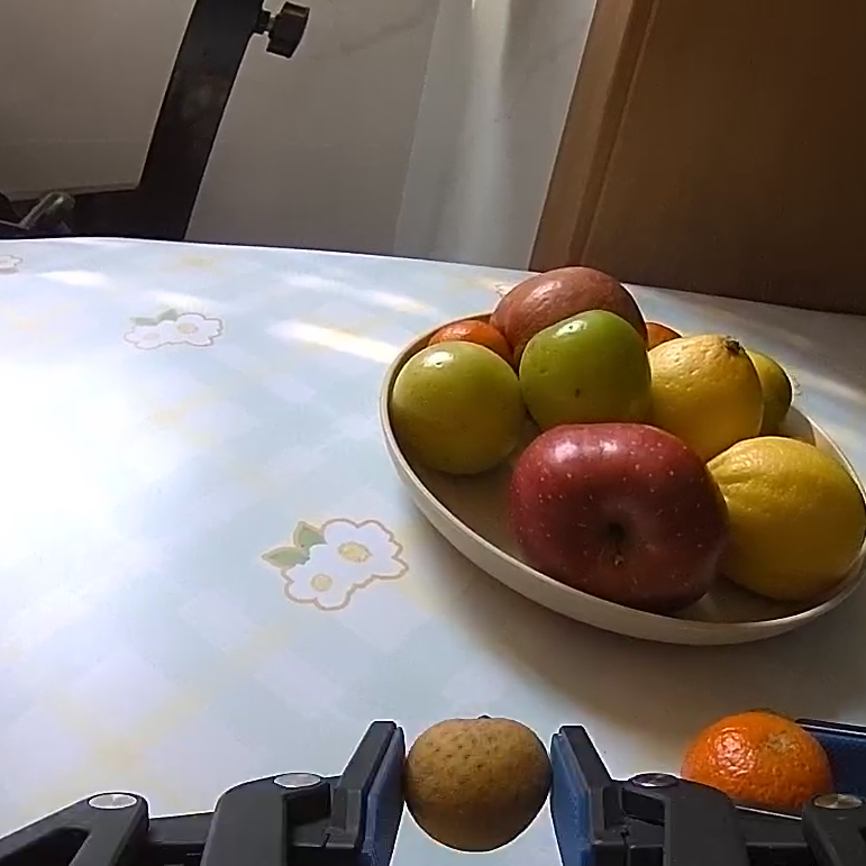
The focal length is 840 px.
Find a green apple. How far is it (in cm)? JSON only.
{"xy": [584, 370], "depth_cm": 26.7}
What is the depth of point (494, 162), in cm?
70.2
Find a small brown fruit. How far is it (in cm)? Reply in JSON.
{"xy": [477, 775], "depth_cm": 13.7}
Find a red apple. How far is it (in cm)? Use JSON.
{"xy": [614, 511], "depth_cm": 23.5}
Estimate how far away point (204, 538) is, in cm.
26.5
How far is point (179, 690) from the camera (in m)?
0.219
